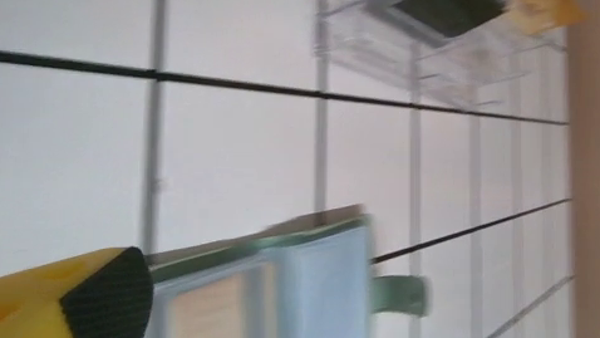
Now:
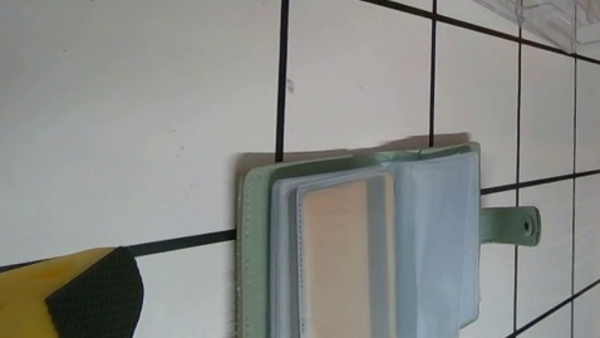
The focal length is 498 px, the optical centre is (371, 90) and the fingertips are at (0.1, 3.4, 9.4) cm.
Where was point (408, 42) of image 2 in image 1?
[293, 123]
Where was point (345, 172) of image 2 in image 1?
[220, 267]
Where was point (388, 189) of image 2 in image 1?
[269, 276]
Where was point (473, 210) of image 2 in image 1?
[362, 284]
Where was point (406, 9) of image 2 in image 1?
[289, 91]
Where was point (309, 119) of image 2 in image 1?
[185, 213]
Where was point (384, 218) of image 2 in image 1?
[264, 307]
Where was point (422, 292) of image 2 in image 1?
out of view
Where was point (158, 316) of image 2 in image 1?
out of view
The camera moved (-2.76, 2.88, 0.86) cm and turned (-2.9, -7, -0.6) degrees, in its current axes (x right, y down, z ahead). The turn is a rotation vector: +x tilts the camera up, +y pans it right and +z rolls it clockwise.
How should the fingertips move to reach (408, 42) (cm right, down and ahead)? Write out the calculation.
In image 1: (293, 123)
Lens distortion: small
Corrected for the turn = (293, 123) rotated by (2.9, 7, 0.6) degrees = (354, 97)
Disparity in y = 97 − 42 = 55 px
Pixels from centre = 97 − 90 = 7 px
Depth = (focal length × move down − pixels from centre × move ahead) / disparity = (498 × 2.88 − 7 × 0.86) / 55 = (1434.24 − 6.02) / 55 = 1428.22 / 55 = 26.0 cm
Right of the camera = (x − centre x) × depth / focal length = (408 − 371) × 26.0 / 498 = 1.9 cm
Down from the camera = (y − centre y) × depth / focal length = (42 − 90) × 26.0 / 498 = -2.5 cm
Offset = (right, down, depth) − fingertips = (1.9, -2.5, 26.0) − (0.1, 3.4, 9.4) = (1.8, -5.9, 16.6) cm
Between the fingers? no
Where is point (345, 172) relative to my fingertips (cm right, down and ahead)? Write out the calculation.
In image 1: (220, 267)
Lens distortion: small
Corrected for the turn = (220, 267) rotated by (2.9, 7, 0.6) degrees = (285, 233)
Disparity in y = 233 − 172 = 61 px
Pixels from centre = 233 − 90 = 143 px
Depth = (focal length × move down − pixels from centre × move ahead) / disparity = (498 × 2.88 − 143 × 0.86) / 61 = (1434.24 − 122.98) / 61 = 1311.26 / 61 = 21.5 cm
Right of the camera = (x − centre x) × depth / focal length = (345 − 371) × 21.5 / 498 = -1.1 cm
Down from the camera = (y − centre y) × depth / focal length = (172 − 90) × 21.5 / 498 = 3.5 cm
Offset = (right, down, depth) − fingertips = (-1.1, 3.5, 21.5) − (0.1, 3.4, 9.4) = (-1.2, 0.1, 12.1) cm
Between the fingers? no
